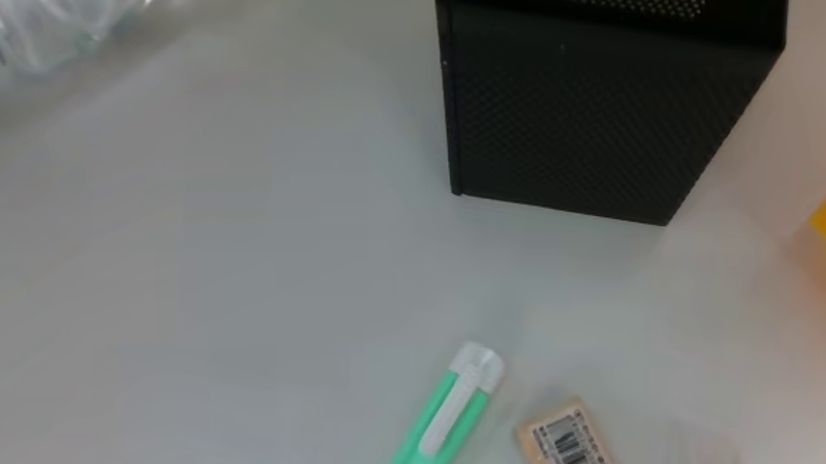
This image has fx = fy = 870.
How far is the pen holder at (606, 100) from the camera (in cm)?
20.8
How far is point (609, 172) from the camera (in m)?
0.25
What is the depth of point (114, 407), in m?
0.27
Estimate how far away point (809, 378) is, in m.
0.27
